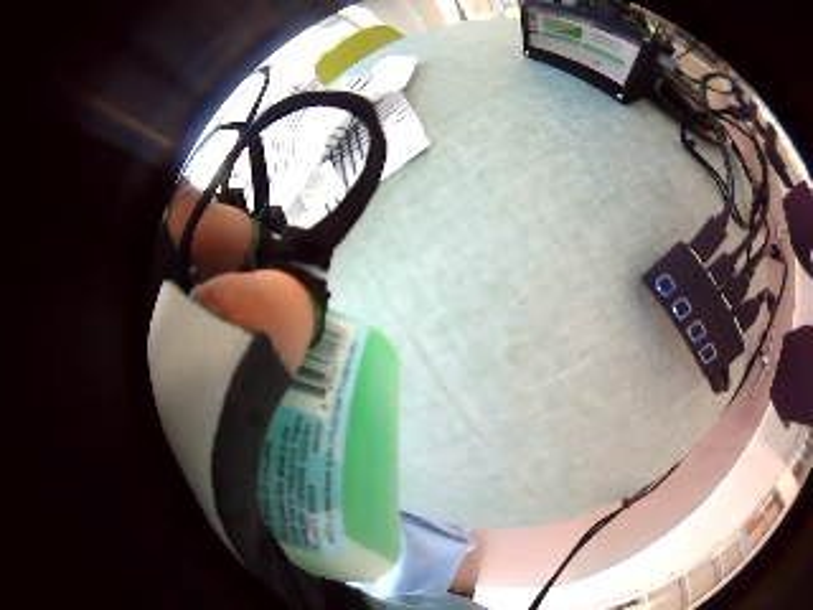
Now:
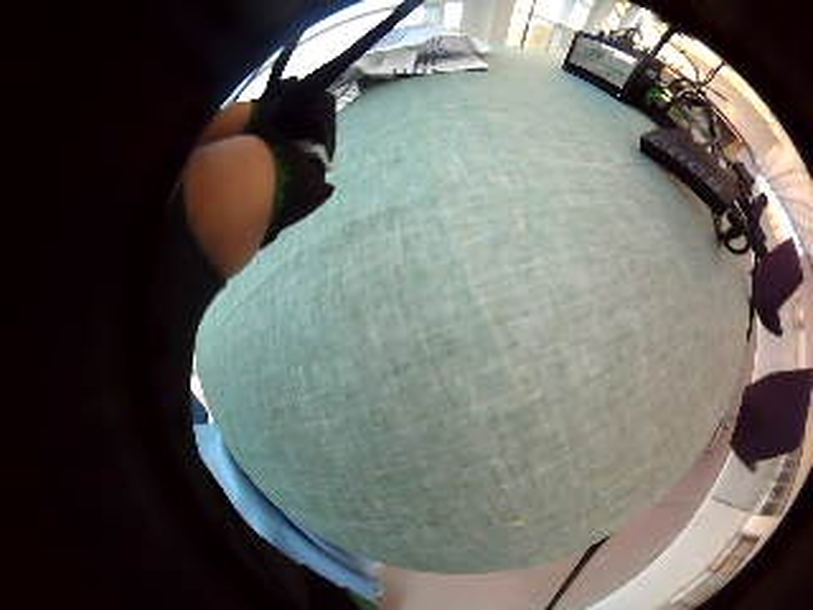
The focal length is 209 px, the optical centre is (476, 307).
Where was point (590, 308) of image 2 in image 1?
[547, 466]
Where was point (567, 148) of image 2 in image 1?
[547, 342]
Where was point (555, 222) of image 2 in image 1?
[529, 431]
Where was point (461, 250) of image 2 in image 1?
[480, 454]
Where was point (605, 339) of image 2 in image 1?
[555, 474]
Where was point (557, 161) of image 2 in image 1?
[535, 369]
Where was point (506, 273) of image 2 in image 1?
[503, 460]
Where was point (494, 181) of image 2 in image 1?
[487, 411]
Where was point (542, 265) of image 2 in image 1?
[520, 454]
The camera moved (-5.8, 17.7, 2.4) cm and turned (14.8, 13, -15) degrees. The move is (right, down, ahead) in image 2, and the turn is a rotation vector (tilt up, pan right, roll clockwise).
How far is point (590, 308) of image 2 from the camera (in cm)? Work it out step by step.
Same point in image 1: (547, 466)
Lens distortion: too large to triangulate
Estimated depth: about 8.1 cm
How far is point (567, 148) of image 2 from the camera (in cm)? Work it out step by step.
Same point in image 1: (547, 342)
Lens distortion: too large to triangulate
Estimated depth: about 10.7 cm
